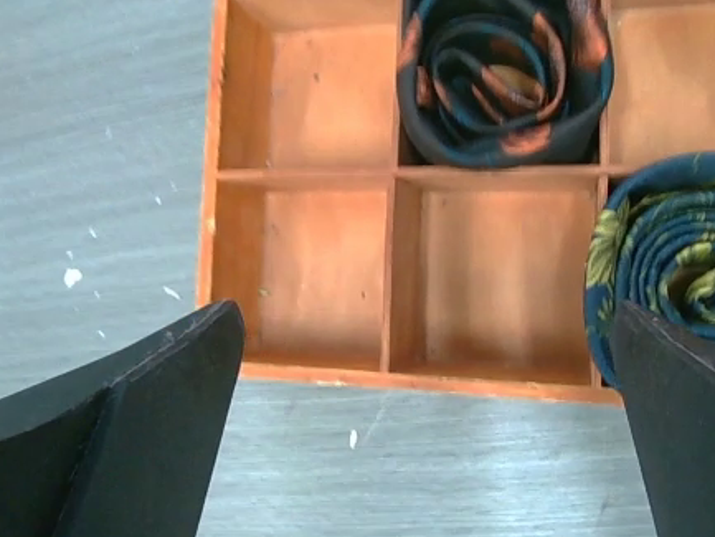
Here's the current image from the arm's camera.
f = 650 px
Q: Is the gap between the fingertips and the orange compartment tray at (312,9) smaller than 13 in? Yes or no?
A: yes
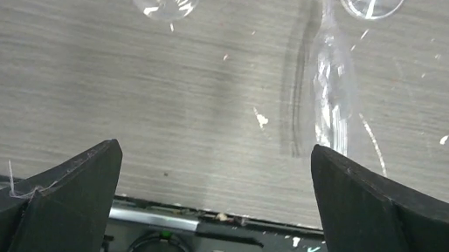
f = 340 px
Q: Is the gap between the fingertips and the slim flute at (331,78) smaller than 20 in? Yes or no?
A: yes
